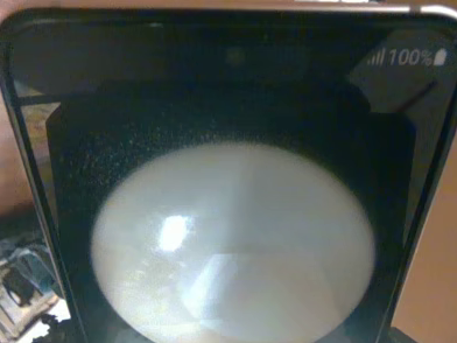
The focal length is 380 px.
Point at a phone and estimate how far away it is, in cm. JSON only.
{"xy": [236, 128], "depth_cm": 6.4}
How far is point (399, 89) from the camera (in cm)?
6.0
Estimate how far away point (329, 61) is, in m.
0.058
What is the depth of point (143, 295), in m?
0.079
